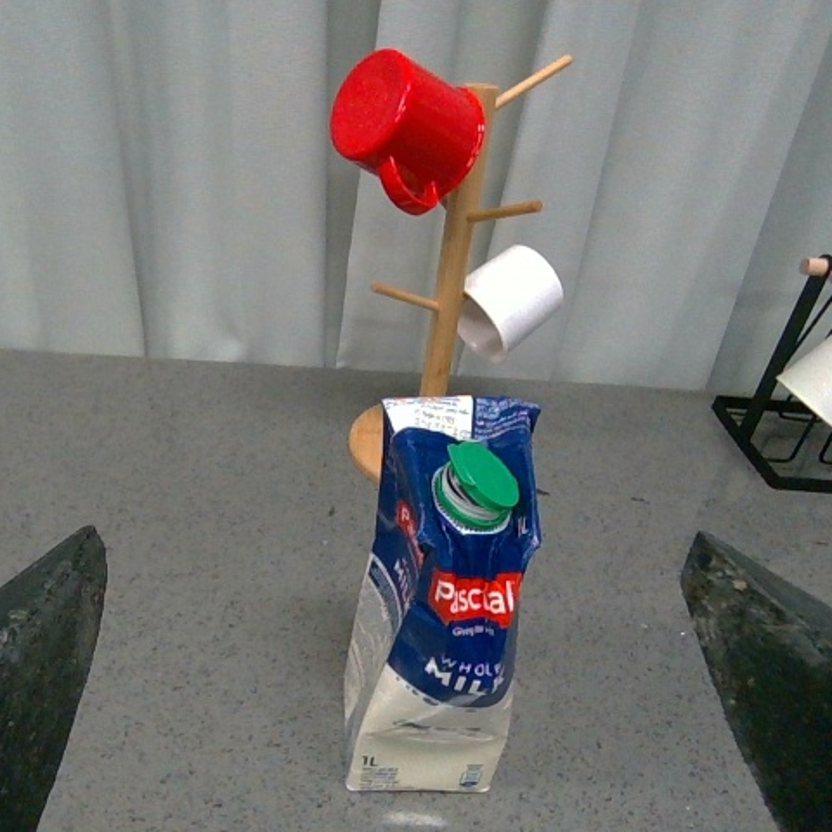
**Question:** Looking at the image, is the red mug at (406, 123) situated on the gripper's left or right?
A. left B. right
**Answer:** B.

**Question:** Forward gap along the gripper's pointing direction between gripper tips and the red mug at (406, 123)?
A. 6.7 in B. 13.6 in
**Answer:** B.

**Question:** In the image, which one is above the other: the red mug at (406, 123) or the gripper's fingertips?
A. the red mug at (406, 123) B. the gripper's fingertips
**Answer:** A.

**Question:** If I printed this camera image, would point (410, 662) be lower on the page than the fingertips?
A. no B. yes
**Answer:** B.

